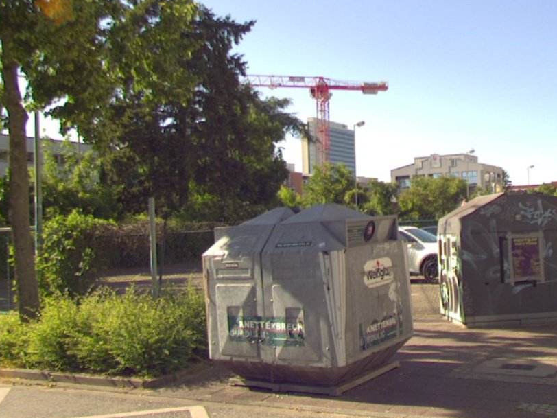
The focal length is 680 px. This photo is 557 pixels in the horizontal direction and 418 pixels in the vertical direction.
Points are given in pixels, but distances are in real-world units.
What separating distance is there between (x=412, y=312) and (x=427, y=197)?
63.2 metres

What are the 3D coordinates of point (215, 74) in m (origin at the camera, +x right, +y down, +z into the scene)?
(-3.72, -7.87, 41.62)

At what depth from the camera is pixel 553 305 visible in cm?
905

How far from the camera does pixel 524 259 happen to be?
29.7 feet

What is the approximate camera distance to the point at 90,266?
1291 centimetres

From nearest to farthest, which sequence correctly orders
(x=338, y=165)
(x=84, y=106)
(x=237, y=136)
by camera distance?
(x=84, y=106) → (x=237, y=136) → (x=338, y=165)

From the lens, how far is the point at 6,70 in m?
9.20

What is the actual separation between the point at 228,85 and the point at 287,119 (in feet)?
58.6

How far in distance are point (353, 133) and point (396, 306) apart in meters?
51.7

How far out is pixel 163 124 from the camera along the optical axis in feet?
132

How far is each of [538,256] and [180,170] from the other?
3219 centimetres

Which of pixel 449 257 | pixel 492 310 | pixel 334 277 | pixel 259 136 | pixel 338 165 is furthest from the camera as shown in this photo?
pixel 338 165

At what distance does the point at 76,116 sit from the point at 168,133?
113ft

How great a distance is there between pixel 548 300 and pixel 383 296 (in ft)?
13.1

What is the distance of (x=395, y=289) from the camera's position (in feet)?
21.0

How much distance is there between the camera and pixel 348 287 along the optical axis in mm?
5761

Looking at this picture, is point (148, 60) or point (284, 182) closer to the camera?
point (148, 60)

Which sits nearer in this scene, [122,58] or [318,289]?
[318,289]

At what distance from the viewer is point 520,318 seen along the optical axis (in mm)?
8983

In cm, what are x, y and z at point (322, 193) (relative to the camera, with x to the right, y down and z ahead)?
(446, -150, 6865)

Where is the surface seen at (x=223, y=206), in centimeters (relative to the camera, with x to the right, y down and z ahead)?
(-319, -11, 4163)

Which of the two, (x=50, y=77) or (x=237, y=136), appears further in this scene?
(x=237, y=136)

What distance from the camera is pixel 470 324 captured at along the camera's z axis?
29.3ft
